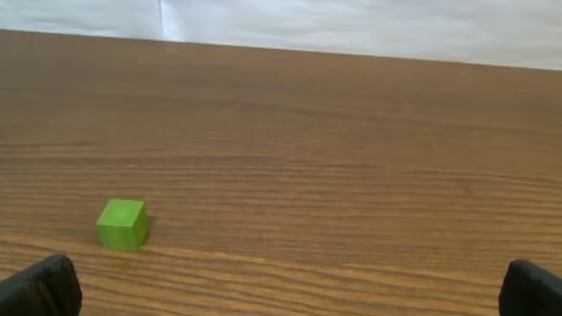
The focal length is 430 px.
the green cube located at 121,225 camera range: 31 cm.
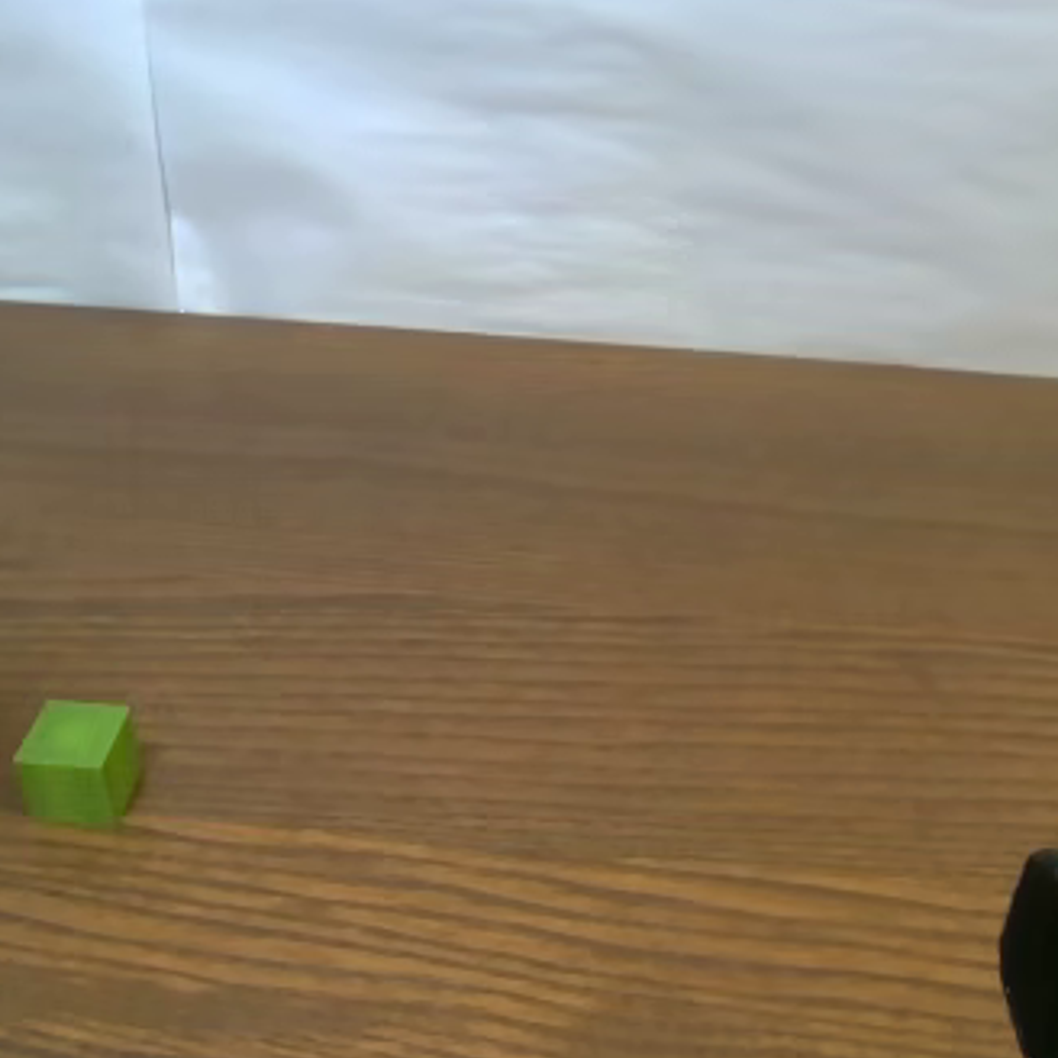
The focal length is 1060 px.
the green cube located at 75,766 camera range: 31 cm.
